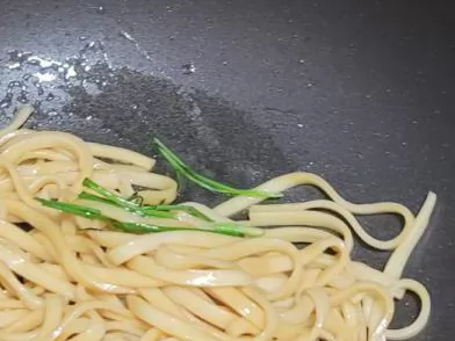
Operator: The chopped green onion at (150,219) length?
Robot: It's 6.0 cm long.
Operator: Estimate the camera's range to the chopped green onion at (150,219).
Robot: That's 35.1 cm.
